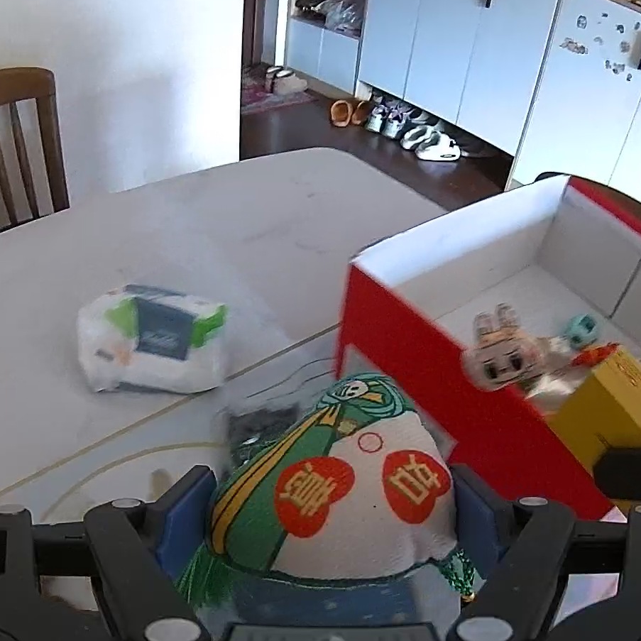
### Scanning sideways across the image, starting from which edge, left or right, would the white plastic packet located at (140,335) turn up sooner?
[A] right
[B] left
B

### To slide the white plastic packet located at (140,335) to the nearest side edge of the photo, which way should it move, right or left?
[A] left
[B] right
A

